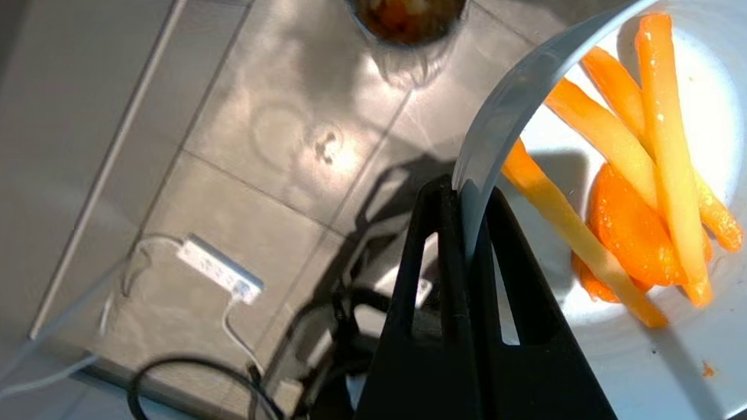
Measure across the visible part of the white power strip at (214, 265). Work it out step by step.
Real size: about 20.9 cm
Endpoints: (183, 243), (257, 295)
Apparent size = sqrt((257 - 183)^2 + (295 - 243)^2) = 90 px
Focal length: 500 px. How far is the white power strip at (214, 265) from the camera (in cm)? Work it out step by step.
Distance = focal length * real size / apparent size = 500 * 20.9 / 90 = 116.1 cm
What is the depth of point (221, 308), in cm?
125.8
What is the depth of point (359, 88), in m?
1.084
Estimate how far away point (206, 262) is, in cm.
117.7
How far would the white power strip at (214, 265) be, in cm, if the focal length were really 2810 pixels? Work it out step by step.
Distance = focal length * real size / apparent size = 2810 * 20.9 / 90 = 652.5 cm
